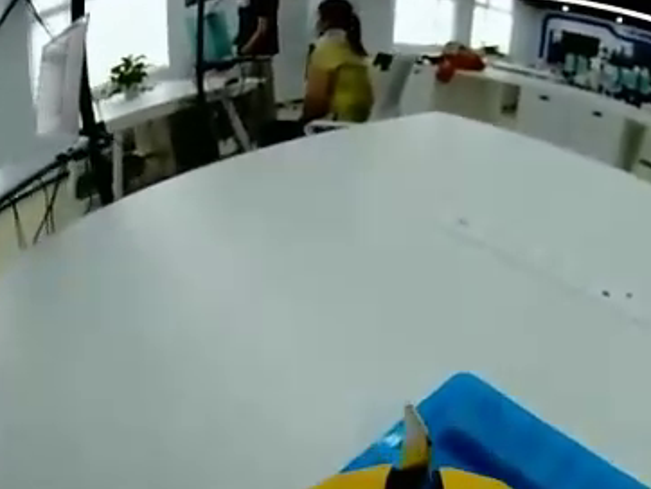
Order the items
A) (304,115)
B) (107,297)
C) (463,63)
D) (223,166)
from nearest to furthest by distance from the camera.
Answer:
1. (107,297)
2. (223,166)
3. (304,115)
4. (463,63)

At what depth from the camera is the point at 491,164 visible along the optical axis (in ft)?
2.169

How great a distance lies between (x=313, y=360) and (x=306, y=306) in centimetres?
6.7

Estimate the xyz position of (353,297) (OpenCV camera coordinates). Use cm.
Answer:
(2.6, 5.0, 35.4)

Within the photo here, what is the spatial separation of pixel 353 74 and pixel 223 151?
46.66 inches

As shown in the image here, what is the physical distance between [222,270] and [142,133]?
8.480 feet

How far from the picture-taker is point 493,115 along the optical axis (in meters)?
3.203

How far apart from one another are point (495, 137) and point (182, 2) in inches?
164.64

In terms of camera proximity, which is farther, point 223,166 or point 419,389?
point 223,166

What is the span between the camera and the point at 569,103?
78.61 inches

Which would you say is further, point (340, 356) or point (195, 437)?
point (340, 356)

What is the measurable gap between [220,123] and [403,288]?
2267 millimetres

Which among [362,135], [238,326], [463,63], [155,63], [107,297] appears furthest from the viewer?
[155,63]

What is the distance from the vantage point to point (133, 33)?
3318 millimetres

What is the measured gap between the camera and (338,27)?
1622mm

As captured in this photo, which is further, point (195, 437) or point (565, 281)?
point (565, 281)

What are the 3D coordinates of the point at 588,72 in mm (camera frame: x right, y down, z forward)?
(3353, -2473, 3849)

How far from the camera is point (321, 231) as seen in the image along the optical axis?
0.466 meters

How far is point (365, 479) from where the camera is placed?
0.084 meters

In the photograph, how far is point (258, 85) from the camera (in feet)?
7.071

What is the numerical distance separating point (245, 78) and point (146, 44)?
7.907ft

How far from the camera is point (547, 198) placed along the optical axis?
533 millimetres

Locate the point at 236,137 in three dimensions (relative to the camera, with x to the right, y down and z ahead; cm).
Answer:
(-55.2, -63.8, 218.9)
